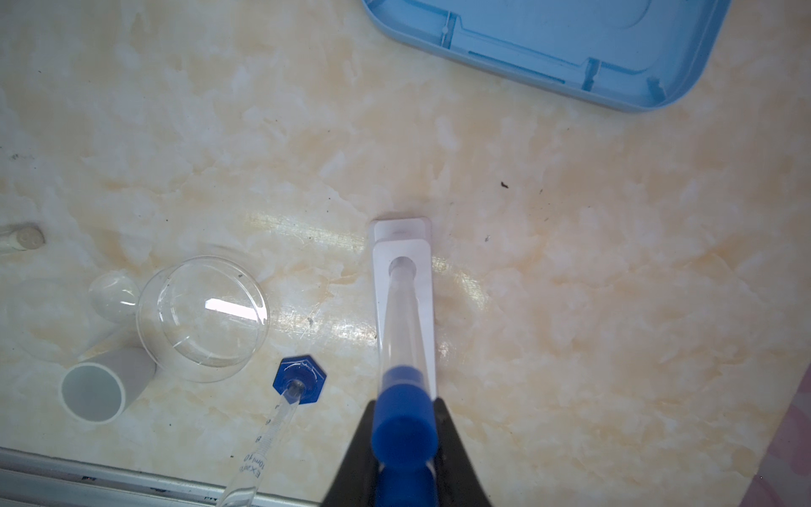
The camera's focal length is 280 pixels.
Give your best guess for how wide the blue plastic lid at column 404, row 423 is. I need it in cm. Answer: around 1.4 cm
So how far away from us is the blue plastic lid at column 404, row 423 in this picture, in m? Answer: around 0.065 m
